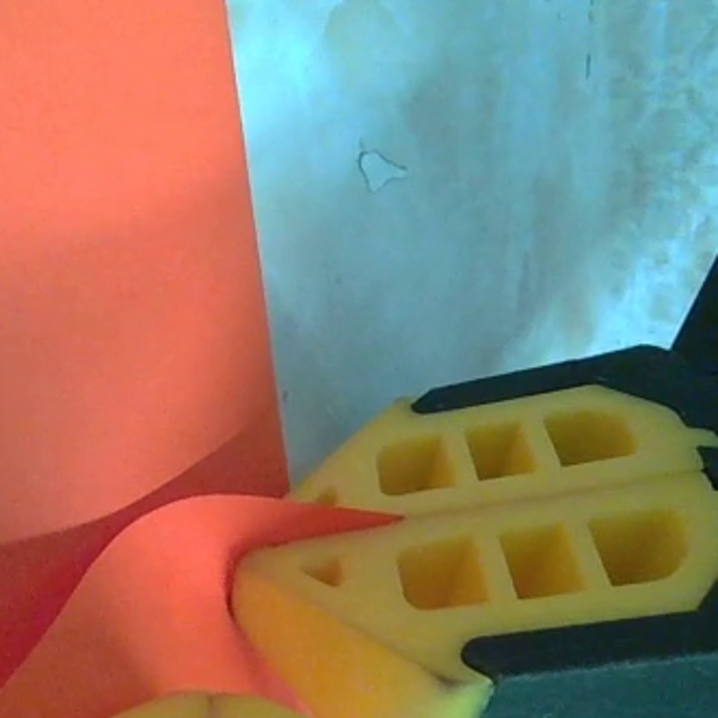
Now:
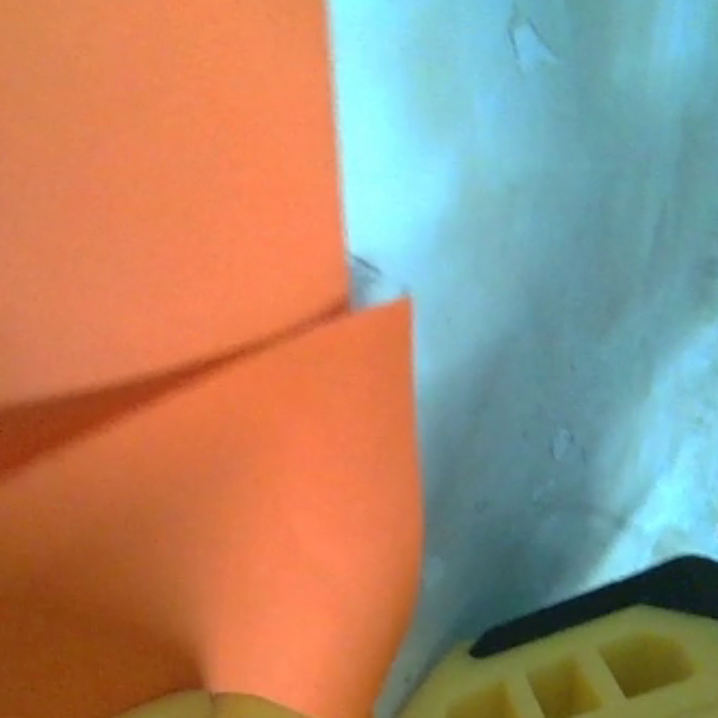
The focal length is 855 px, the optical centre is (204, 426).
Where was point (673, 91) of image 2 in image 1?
[522, 166]
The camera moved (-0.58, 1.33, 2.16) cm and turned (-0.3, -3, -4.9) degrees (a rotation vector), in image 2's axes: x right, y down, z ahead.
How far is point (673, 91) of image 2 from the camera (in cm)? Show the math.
Same point in image 1: (522, 166)
Lens distortion: too large to triangulate
Depth ≈ 16.9 cm
